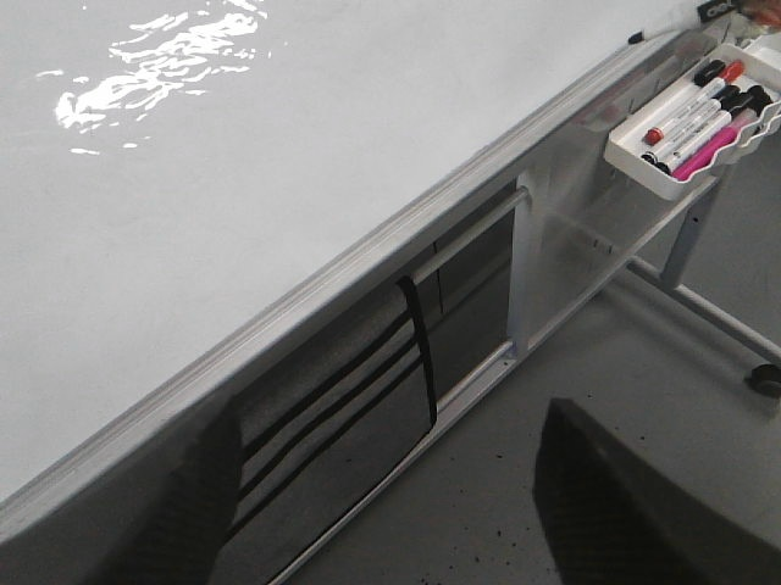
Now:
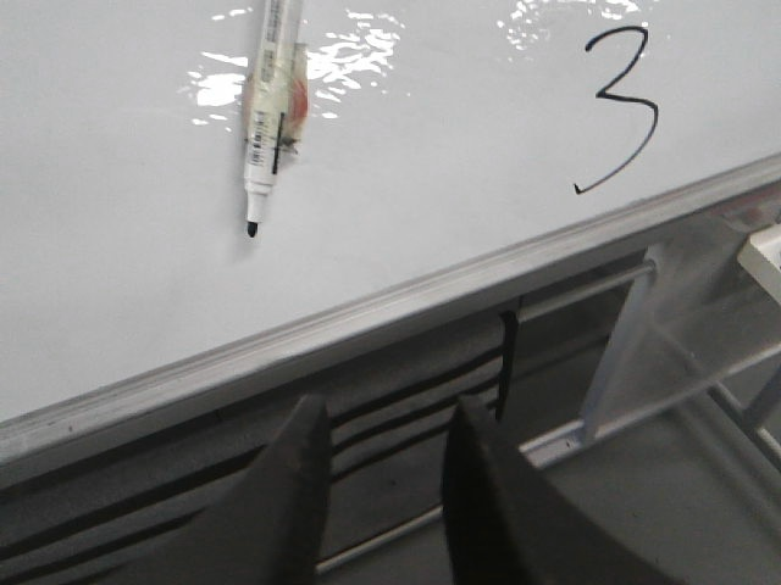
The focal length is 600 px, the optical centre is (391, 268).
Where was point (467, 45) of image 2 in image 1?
[264, 49]
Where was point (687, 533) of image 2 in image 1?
[638, 397]
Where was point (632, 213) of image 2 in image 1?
[481, 162]
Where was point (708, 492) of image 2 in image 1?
[647, 356]
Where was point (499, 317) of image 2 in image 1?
[396, 285]
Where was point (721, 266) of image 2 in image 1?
[592, 167]
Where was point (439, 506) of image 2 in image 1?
[403, 460]
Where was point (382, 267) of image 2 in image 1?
[250, 293]
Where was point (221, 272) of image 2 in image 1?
[80, 355]
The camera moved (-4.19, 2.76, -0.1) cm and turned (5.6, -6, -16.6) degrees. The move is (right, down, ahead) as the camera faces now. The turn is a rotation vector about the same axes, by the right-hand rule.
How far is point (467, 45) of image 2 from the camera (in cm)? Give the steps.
In image 1: (264, 49)
Lens distortion: small
Without the rotation = (264, 49) rotated by (-5.6, 6, 16.6) degrees = (387, 98)
Shift in x = 387 - 467 = -80 px
Pixels from centre = 387 - 391 = -4 px
Depth = (focal length · move right - pixels from centre · move ahead) / shift = (600 · (-4.19) - (-4) · (-0.1)) / (-80) = (-2514 - 0.4) / (-80) = -2514.4 / (-80) = 31.4 cm
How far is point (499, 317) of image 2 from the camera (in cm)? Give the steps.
In image 1: (396, 285)
Lens distortion: small
Without the rotation = (396, 285) rotated by (-5.6, 6, 16.6) degrees = (445, 353)
Shift in x = 445 - 499 = -54 px
Pixels from centre = 445 - 391 = 54 px
Depth = (focal length · move right - pixels from centre · move ahead) / shift = (600 · (-4.19) - 54 · (-0.1)) / (-54) = (-2514 - (-5.4)) / (-54) = -2508.6 / (-54) = 46.5 cm
